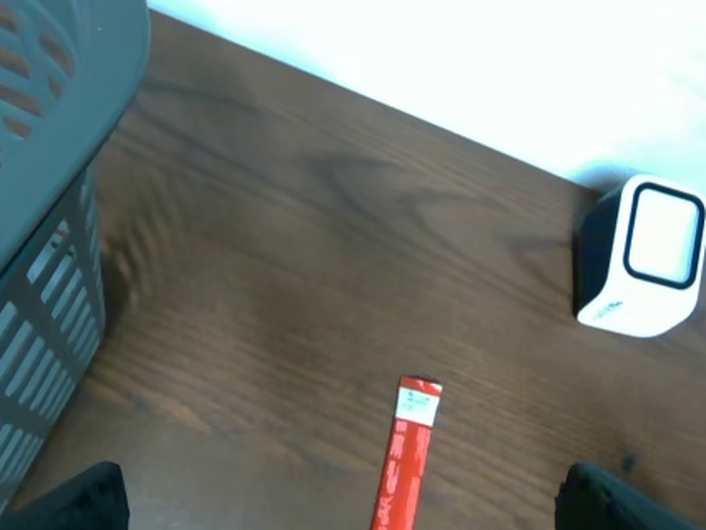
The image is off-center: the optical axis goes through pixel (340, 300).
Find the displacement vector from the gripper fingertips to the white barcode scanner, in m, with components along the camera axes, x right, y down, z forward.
(0.254, -0.084, 0.359)
